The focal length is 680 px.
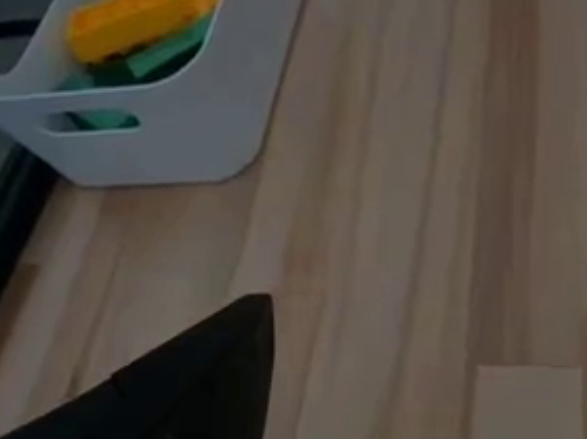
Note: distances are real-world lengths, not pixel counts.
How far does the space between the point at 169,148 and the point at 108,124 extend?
4.4 centimetres

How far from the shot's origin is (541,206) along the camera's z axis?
30.0 cm

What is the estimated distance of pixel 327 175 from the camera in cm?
35.4

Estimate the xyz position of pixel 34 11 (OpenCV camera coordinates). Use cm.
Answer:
(-81.8, -66.8, 229.3)

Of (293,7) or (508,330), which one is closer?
(508,330)

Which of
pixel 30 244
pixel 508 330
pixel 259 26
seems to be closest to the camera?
pixel 508 330

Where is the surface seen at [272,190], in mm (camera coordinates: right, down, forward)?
(-10, -15, 361)

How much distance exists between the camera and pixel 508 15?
373mm

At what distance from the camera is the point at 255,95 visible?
370 millimetres

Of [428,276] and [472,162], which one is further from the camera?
[472,162]

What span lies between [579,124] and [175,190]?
0.216 m

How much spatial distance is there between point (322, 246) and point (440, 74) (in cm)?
11.9

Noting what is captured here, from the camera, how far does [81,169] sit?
1.284 ft

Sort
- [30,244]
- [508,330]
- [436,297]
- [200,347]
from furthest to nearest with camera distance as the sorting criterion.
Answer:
1. [30,244]
2. [436,297]
3. [508,330]
4. [200,347]

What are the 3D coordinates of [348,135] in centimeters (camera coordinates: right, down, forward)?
(3.0, -4.5, 36.5)

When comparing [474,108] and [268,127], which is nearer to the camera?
[474,108]

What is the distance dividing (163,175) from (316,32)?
130mm

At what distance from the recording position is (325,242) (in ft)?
1.087

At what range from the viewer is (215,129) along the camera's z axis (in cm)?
34.5

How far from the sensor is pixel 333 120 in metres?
0.374

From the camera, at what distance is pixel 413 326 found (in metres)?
0.291

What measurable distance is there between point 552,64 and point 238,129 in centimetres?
16.7

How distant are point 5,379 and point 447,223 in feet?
0.747
